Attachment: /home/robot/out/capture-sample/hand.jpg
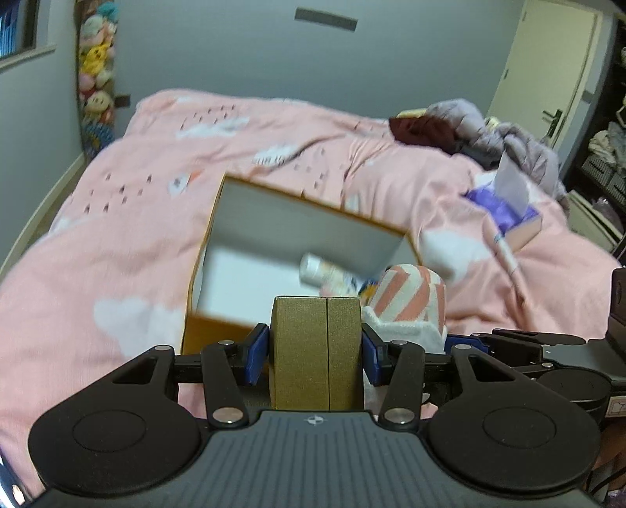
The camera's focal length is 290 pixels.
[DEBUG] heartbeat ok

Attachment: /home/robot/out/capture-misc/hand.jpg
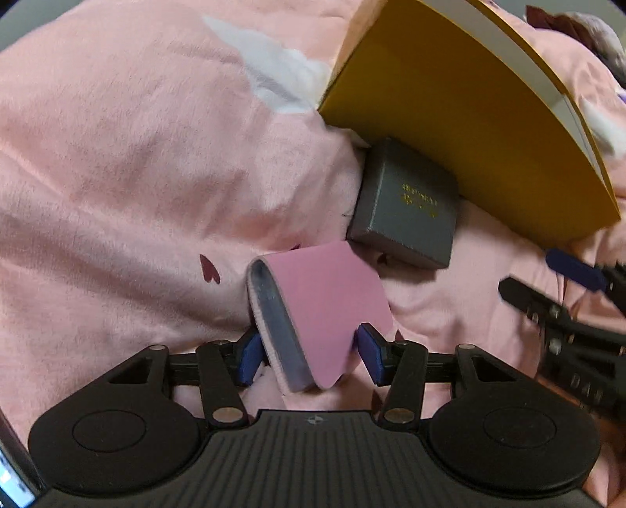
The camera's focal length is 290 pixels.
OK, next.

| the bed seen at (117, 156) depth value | 86 mm. |
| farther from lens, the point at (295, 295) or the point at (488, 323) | The point at (488, 323). |
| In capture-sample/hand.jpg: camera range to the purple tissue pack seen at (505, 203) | 440 mm. |
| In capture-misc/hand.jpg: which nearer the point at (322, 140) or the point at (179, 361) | The point at (179, 361). |
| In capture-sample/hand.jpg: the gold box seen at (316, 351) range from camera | 126 mm. |
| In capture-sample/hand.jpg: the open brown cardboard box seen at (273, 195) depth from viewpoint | 389 mm. |
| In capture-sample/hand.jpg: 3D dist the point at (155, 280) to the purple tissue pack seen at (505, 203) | 569 mm. |
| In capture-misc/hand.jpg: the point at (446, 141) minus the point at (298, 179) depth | 27 mm. |
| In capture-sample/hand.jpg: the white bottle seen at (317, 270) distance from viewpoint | 445 mm. |
